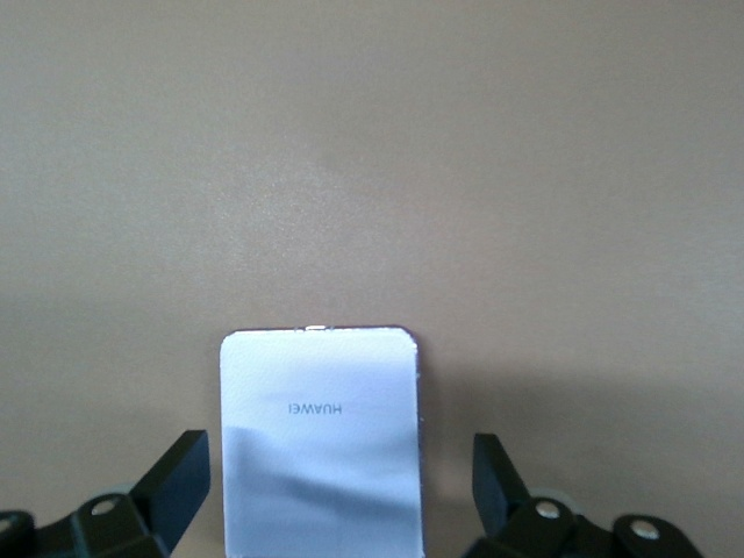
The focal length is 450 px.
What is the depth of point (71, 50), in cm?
19.9
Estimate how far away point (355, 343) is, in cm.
16.1
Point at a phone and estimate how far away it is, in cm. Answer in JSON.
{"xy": [321, 452], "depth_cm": 16.0}
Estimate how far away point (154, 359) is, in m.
0.187
